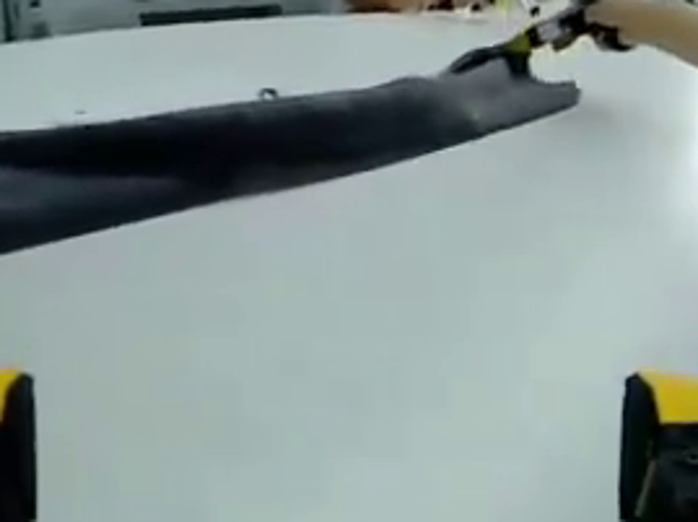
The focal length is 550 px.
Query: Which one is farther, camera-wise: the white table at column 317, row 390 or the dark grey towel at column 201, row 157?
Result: the dark grey towel
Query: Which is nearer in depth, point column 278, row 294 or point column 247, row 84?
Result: point column 278, row 294
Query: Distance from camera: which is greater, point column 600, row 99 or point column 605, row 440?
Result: point column 600, row 99
